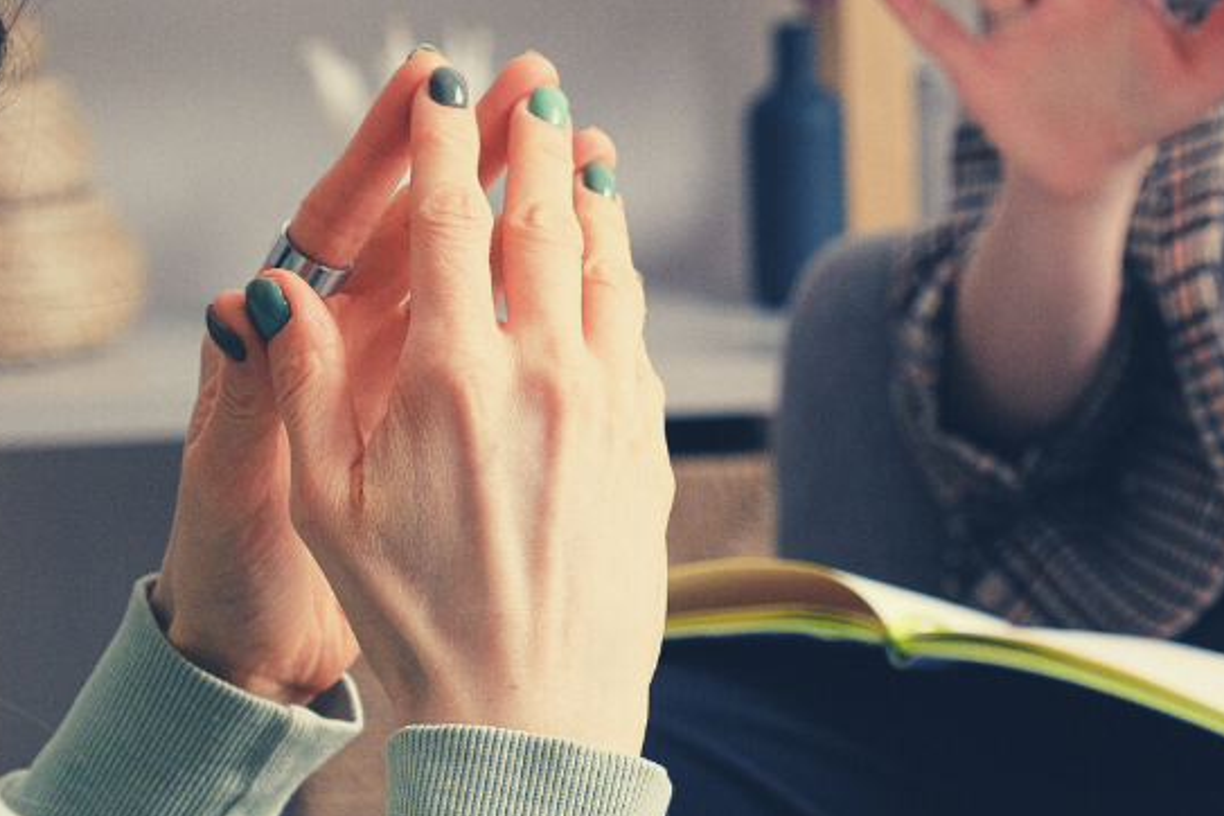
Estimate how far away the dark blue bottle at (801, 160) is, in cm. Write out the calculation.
Edge pixels: (786, 18), (786, 300)
True span ≈ 24.4 cm
Span in the image = 300 − 18 = 282 px
Focal length ≈ 1970 px
Distance = focal length × true span ÷ span in the image = 1970 × 24.4 ÷ 282 = 170.5 cm
